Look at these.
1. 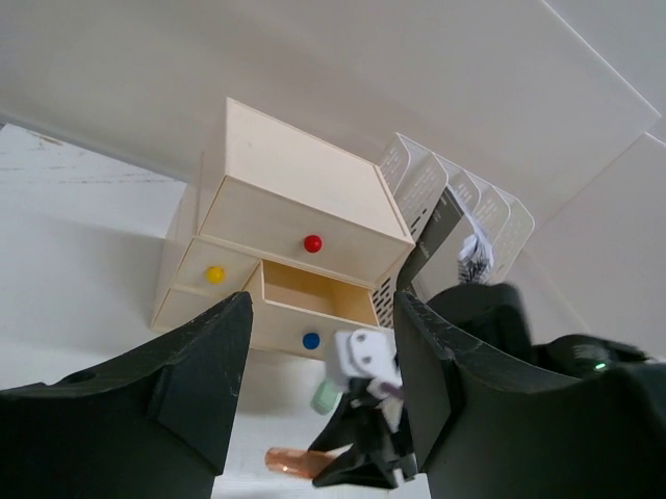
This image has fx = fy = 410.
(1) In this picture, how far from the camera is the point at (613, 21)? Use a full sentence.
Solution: From the look of it, the point at (613, 21) is 701 millimeters from the camera.
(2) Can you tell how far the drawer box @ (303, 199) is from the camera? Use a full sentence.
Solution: The camera sees the drawer box @ (303, 199) at a depth of 406 millimeters.
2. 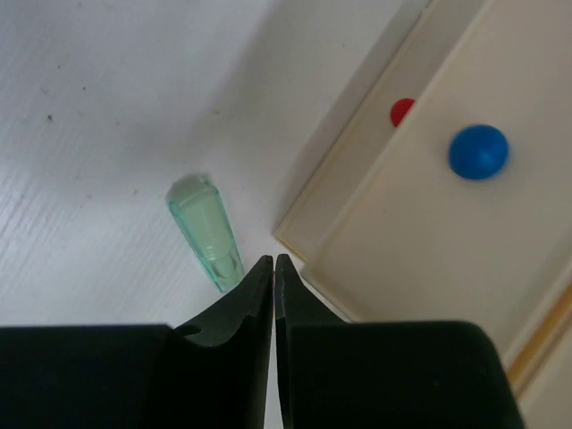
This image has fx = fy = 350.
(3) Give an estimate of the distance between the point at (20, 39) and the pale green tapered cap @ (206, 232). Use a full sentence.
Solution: The distance of the point at (20, 39) from the pale green tapered cap @ (206, 232) is about 114 millimeters.
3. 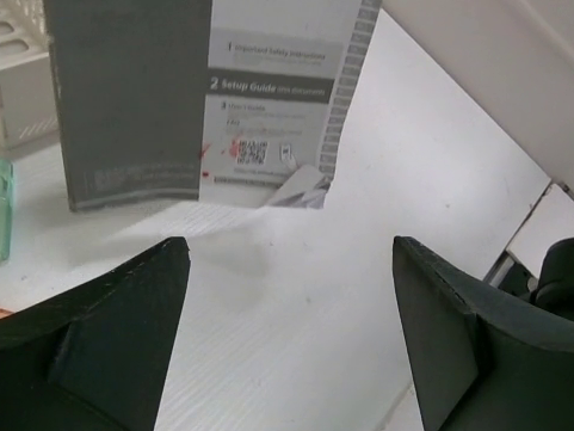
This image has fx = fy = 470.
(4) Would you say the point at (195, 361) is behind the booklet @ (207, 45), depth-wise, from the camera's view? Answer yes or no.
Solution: Yes
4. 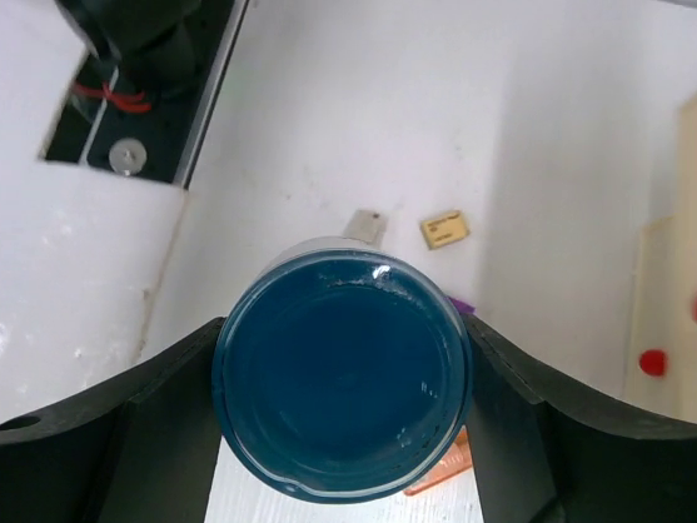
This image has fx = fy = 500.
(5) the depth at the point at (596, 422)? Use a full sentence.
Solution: Seen from the camera, the point at (596, 422) lies at a depth of 69 millimeters.
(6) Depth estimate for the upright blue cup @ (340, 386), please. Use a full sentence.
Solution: The upright blue cup @ (340, 386) sits 122 millimeters from the camera.
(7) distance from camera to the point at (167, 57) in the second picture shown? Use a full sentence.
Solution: The image puts the point at (167, 57) in the second picture shown at a depth of 156 millimeters.
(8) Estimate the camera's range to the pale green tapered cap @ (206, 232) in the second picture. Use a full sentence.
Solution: Looking through the camera, the pale green tapered cap @ (206, 232) in the second picture is about 198 millimeters away.
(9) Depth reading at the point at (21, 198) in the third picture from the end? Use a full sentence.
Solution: The range from the camera to the point at (21, 198) in the third picture from the end is 145 millimeters.
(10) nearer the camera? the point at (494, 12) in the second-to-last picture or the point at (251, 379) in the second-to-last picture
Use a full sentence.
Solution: When the point at (494, 12) in the second-to-last picture and the point at (251, 379) in the second-to-last picture are compared by distance to the camera, the closer is the point at (251, 379) in the second-to-last picture.
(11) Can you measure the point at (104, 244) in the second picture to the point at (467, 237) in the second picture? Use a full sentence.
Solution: Taking depth into account, the point at (104, 244) in the second picture and the point at (467, 237) in the second picture are 163 millimeters apart.
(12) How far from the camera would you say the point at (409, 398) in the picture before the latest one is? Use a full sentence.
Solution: The point at (409, 398) in the picture before the latest one has a depth from the camera of 405 millimeters.
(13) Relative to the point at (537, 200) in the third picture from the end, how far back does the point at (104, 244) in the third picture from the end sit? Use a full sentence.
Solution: Along the optical axis, the point at (104, 244) in the third picture from the end is offset behind the point at (537, 200) in the third picture from the end by 66 millimeters.
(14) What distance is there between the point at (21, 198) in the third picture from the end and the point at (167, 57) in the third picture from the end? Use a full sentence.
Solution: The real-world distance between the point at (21, 198) in the third picture from the end and the point at (167, 57) in the third picture from the end is approximately 86 millimeters.
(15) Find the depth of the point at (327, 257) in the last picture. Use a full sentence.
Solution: The distance from the camera to the point at (327, 257) in the last picture is 118 millimeters.
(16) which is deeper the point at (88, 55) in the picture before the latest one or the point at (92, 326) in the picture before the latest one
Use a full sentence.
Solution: Between the point at (88, 55) in the picture before the latest one and the point at (92, 326) in the picture before the latest one, the object deeper in the scene is the point at (88, 55) in the picture before the latest one.
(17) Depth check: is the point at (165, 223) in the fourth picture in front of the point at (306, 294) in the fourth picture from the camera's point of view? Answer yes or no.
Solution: No
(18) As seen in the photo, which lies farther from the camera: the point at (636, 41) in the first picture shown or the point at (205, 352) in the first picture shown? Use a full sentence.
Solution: Out of the point at (636, 41) in the first picture shown and the point at (205, 352) in the first picture shown, the one further from the camera is the point at (636, 41) in the first picture shown.
